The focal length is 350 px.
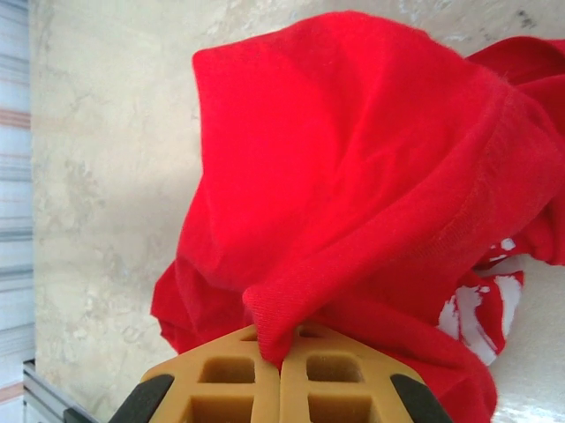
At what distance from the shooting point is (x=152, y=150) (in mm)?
387

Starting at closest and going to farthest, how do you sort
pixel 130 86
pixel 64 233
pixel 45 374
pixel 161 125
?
pixel 161 125 → pixel 130 86 → pixel 64 233 → pixel 45 374

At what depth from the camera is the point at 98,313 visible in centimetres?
47.4

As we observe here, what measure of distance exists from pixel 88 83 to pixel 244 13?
0.996ft

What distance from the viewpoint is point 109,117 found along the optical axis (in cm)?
45.0

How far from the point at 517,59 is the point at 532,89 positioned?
35mm

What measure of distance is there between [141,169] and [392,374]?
39.0 cm

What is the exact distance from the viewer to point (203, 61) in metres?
0.200

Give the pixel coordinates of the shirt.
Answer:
(354, 159)

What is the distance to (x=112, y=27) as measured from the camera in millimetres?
444

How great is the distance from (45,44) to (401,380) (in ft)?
2.441

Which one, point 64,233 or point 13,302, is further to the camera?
point 13,302

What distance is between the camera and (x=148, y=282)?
0.394 metres

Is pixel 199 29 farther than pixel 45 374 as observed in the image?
No

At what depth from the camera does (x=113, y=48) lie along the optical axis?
1.452 ft

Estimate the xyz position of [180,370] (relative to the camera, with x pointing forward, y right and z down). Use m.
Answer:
(0.065, -0.019, 0.030)

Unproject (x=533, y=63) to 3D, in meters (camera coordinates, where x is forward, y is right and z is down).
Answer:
(0.165, 0.121, -0.070)

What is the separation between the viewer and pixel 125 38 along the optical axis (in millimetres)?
423
